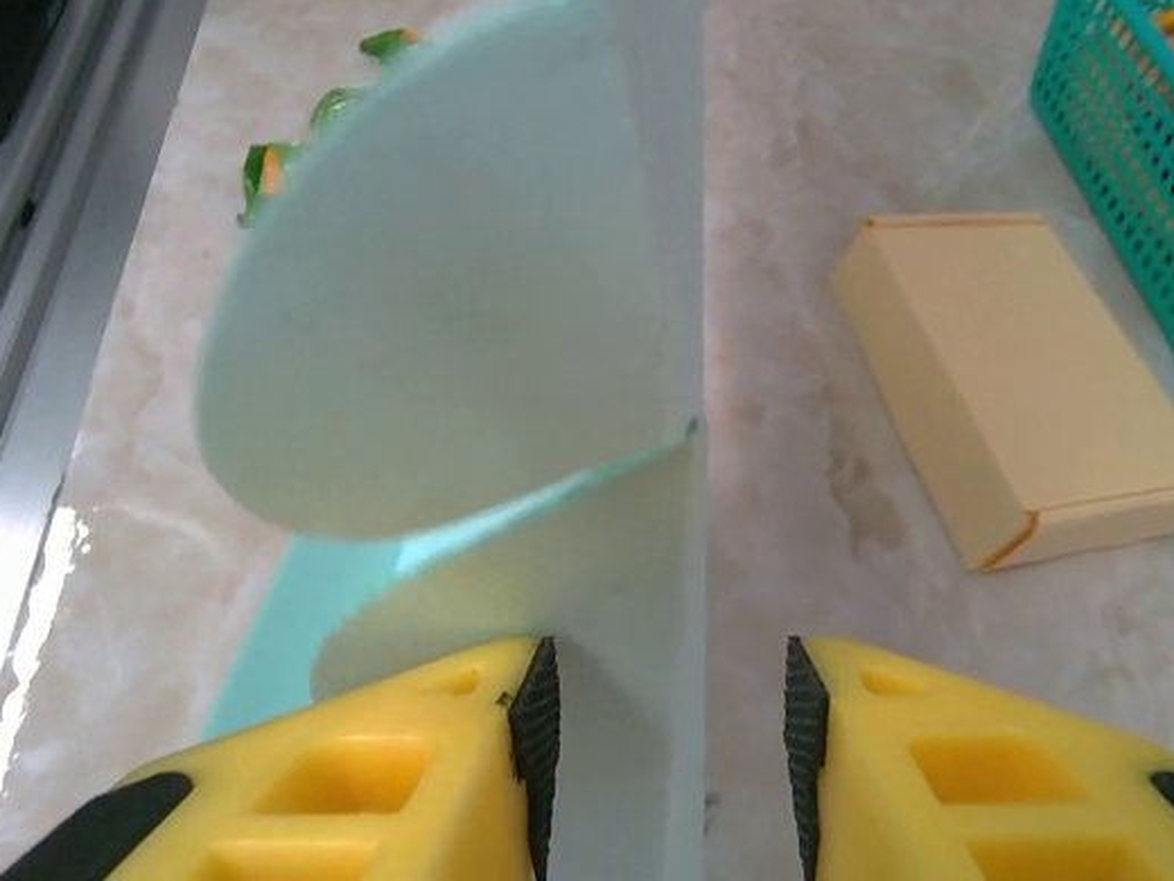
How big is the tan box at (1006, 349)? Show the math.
Actual size ≈ 15.6 cm
Edge pixels: (938, 215), (1107, 545)
Size in the image = sqrt((1107 - 938)^2 + (545 - 215)^2) = 371 px
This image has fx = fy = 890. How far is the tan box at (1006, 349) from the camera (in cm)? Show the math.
Depth = focal length * actual size / size in the image = 890 * 15.6 / 371 = 37.4 cm
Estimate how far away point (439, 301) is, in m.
0.063
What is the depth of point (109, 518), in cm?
26.9
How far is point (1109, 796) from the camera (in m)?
0.060
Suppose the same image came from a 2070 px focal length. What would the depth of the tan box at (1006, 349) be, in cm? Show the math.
Depth = focal length * actual size / size in the image = 2070 * 15.6 / 371 = 87.0 cm
